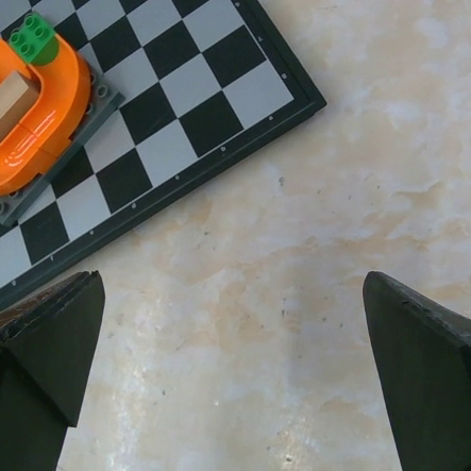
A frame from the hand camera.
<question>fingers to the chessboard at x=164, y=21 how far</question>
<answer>Approx. 25.5 centimeters</answer>
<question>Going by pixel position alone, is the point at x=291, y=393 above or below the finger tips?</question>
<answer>Below</answer>
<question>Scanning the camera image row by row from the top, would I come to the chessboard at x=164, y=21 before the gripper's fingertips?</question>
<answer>Yes</answer>
